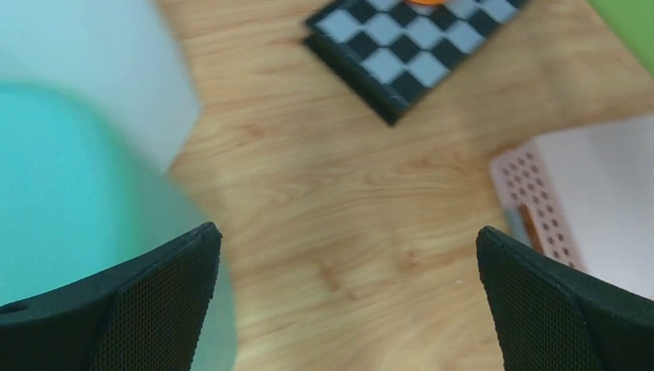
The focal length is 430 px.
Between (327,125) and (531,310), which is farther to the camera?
(327,125)

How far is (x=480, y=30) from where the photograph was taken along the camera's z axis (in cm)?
51.7

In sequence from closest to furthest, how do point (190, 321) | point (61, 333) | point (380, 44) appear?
point (61, 333), point (190, 321), point (380, 44)

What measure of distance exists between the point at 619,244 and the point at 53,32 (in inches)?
19.08

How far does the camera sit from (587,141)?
0.426 meters

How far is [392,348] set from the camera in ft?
1.400

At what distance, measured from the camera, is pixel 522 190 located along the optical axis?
1.487 feet

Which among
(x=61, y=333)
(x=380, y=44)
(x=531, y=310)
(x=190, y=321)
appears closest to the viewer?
(x=61, y=333)

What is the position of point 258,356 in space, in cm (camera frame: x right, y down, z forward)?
(-6.4, 16.3, 41.5)

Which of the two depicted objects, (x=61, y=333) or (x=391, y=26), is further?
(x=391, y=26)

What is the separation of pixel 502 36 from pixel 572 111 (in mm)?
135

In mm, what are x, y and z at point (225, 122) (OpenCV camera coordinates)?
(-113, -71, 489)

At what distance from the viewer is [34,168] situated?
0.633 ft

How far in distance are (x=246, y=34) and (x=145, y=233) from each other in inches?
14.96

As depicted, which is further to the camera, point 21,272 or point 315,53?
point 315,53

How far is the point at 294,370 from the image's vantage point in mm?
414

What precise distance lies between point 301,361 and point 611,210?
0.334 metres

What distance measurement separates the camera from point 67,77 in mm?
291

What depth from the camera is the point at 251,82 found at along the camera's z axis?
508 millimetres

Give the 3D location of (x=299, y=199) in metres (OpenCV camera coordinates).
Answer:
(-0.029, 0.015, 0.467)

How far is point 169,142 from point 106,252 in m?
0.278

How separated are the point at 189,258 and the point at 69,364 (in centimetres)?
5.1

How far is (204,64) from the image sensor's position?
0.510 m
